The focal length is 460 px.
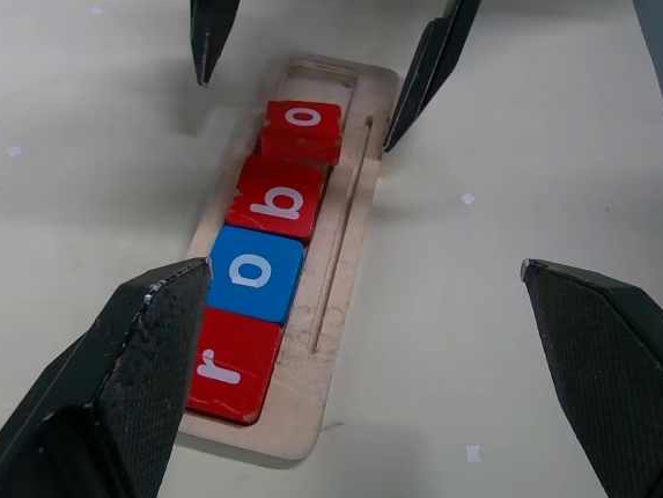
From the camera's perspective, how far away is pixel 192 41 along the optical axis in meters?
0.176

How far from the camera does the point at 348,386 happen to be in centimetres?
14.4

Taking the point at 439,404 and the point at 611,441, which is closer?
the point at 611,441

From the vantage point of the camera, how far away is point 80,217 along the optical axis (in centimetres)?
16.5

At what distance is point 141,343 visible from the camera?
0.224 ft

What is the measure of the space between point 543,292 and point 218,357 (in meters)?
0.094

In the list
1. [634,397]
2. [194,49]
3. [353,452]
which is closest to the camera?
[634,397]

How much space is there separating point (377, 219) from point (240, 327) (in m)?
0.064

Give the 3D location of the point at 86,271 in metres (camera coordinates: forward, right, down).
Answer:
(0.156, -0.085, 0.008)

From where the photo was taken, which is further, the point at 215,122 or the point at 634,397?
the point at 215,122

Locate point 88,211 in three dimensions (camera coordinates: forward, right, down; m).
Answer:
(0.166, -0.090, -0.014)

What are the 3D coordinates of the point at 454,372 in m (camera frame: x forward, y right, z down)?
(0.147, 0.039, 0.039)

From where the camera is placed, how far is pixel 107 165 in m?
0.175

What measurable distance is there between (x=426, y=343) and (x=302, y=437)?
0.162 feet

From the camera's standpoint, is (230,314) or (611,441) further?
(230,314)

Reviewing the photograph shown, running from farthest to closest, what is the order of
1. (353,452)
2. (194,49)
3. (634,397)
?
1. (194,49)
2. (353,452)
3. (634,397)

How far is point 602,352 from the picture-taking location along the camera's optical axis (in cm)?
7.5

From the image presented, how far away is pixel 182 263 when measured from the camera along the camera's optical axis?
0.093 m

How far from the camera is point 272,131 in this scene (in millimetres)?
172

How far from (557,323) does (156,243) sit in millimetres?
131

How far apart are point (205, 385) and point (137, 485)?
7.0cm

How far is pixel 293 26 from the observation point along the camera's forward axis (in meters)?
0.214

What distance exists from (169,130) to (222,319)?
8.7cm
